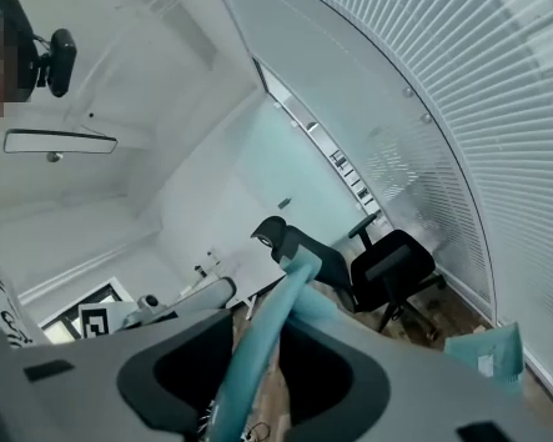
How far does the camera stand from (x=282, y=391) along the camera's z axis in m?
1.192

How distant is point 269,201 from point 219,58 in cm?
247.8

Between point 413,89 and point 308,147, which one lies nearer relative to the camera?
point 413,89

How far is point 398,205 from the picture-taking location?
1.245 m

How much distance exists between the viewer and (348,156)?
151.9 cm

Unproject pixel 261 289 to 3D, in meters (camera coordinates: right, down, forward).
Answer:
(-0.244, 1.149, 3.074)

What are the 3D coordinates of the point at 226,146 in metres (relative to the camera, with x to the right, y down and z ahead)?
(-0.734, -1.114, 2.655)

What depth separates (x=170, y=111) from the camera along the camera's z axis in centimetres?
266.4

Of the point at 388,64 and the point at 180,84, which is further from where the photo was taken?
the point at 180,84

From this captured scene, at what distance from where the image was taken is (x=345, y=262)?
133.4 cm

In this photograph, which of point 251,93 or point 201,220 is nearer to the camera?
point 251,93

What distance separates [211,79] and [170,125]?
1023 millimetres

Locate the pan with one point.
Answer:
(487, 353)

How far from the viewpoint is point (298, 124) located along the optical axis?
247.1 cm

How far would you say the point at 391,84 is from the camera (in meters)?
0.527

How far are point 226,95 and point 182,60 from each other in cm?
84.1

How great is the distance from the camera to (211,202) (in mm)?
2869

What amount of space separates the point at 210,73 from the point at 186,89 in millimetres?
478
